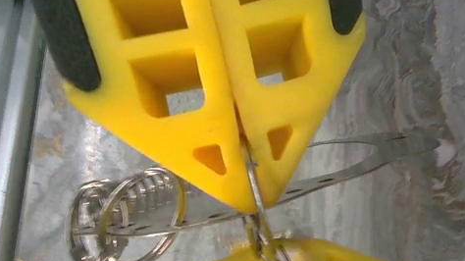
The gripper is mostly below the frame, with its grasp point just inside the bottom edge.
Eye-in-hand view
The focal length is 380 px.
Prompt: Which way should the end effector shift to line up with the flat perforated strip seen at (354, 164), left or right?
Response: The lateral correction needed for the flat perforated strip seen at (354, 164) is to the right.

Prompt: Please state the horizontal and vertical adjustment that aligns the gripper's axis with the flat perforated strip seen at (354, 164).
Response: The sideways and vertical offset from the gripper's axis to the flat perforated strip seen at (354, 164) is 4.8 cm to the right and 7.8 cm down.

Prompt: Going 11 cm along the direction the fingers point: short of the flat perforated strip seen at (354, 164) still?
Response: yep

